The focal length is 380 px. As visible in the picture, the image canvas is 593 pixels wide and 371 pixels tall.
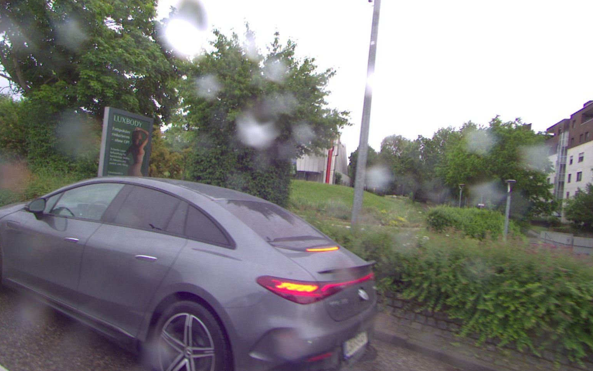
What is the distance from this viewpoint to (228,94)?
26.0 feet

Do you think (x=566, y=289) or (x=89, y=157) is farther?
(x=89, y=157)

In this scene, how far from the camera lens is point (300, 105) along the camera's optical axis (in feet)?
26.3

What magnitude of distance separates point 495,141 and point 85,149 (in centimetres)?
4081

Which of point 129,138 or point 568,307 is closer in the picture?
point 568,307

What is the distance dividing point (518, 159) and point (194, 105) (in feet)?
130

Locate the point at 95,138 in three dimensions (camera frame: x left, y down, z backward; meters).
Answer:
(6.14, -1.38, -11.31)

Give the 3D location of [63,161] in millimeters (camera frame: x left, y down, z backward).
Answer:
(7474, -737, -11818)

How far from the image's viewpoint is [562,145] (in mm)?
64248

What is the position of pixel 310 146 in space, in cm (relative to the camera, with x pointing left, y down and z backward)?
(-30, -85, -869)

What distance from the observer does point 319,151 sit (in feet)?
28.9

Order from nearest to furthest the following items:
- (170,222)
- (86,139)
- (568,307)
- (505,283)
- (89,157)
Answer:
1. (170,222)
2. (568,307)
3. (505,283)
4. (89,157)
5. (86,139)

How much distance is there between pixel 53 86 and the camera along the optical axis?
12025 mm

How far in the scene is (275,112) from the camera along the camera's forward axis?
25.8 ft

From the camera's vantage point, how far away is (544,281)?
14.8 ft

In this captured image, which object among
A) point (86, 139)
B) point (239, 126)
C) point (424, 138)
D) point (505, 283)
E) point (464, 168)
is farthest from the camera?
point (424, 138)

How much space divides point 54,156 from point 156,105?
4.81 m

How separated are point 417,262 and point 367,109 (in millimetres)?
2733

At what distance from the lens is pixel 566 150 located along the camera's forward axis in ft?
216

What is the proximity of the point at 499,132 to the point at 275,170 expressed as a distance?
37.4 metres

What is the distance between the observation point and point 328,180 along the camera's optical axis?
177 feet

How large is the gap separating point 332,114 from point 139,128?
519cm
